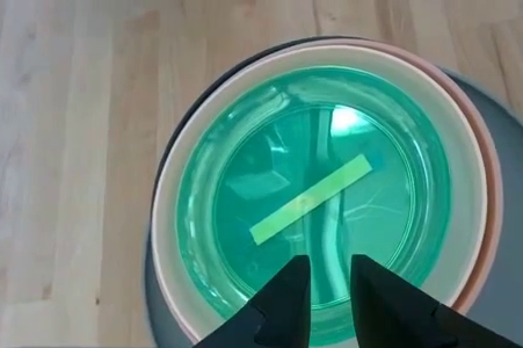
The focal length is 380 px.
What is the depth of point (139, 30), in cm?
33.9
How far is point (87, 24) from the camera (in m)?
0.36
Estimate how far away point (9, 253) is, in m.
0.31
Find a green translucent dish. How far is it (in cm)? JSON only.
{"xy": [316, 180], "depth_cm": 21.6}
